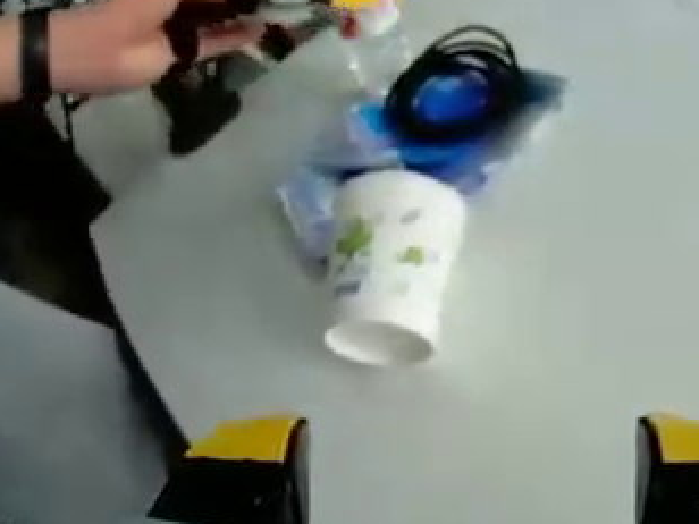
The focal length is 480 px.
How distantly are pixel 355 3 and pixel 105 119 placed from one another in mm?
1583

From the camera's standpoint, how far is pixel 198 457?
0.294ft

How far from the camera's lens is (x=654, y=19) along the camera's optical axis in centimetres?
35.1

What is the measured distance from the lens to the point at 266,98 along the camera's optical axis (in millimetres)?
541

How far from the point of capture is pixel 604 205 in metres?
0.248

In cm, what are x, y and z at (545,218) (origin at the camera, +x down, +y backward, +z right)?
(-2.4, -26.1, 11.3)

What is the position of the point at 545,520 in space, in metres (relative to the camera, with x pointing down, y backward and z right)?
(0.108, -0.163, 0.072)

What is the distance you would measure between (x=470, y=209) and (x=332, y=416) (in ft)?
0.493

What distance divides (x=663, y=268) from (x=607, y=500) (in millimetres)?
122

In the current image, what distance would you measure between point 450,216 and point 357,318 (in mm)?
74

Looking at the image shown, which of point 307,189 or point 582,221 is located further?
point 307,189

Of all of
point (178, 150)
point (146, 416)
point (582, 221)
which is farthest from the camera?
point (178, 150)

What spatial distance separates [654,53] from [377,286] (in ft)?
1.056

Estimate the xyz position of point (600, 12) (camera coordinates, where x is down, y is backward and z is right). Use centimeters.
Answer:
(-25.5, -39.4, 24.8)

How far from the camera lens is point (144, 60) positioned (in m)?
0.284

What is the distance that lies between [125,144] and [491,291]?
171.8 cm

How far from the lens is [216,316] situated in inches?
12.81

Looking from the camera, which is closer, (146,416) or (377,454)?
(377,454)

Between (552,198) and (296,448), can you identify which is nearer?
(296,448)

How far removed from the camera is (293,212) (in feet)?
1.080

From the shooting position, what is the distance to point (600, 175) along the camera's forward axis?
26.3 cm

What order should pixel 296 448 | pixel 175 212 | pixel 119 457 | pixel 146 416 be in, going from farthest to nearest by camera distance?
pixel 175 212 > pixel 146 416 > pixel 119 457 > pixel 296 448

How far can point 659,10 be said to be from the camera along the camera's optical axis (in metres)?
0.358
